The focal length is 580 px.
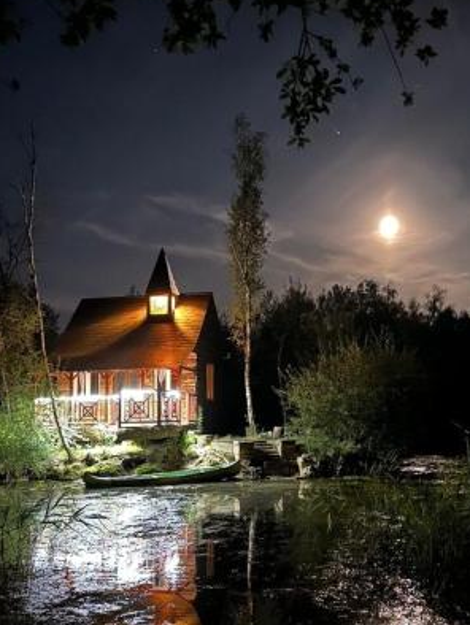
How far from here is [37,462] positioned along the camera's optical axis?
17.8m

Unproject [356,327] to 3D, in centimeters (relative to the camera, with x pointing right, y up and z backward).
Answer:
(751, -94, -3582)

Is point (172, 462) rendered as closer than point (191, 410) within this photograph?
Yes

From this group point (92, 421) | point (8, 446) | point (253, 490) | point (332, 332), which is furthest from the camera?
point (332, 332)

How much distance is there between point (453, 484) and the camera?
7.59 meters

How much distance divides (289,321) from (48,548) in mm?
27922

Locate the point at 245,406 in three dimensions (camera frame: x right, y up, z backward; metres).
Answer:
(0.61, -5.59, -34.35)

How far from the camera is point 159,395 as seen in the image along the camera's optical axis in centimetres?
2540

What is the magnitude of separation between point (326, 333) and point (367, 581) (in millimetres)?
27269

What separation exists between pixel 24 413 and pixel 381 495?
12650 millimetres

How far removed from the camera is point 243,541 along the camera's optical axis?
882 cm

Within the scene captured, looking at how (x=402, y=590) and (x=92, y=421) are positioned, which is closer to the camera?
(x=402, y=590)

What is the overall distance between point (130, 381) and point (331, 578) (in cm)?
2132

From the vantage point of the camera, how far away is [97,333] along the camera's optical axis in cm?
2891

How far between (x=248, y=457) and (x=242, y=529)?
857 centimetres

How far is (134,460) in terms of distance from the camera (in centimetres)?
1864

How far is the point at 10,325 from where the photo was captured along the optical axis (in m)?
21.8

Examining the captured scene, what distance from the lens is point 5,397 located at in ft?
61.0

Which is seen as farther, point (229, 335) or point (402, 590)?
point (229, 335)

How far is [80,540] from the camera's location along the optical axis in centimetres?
902

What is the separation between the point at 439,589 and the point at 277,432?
52.3 ft

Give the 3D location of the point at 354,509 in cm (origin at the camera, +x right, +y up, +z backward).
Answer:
(192, -317, -917)

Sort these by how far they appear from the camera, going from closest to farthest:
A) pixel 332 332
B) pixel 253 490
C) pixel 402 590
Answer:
pixel 402 590 → pixel 253 490 → pixel 332 332
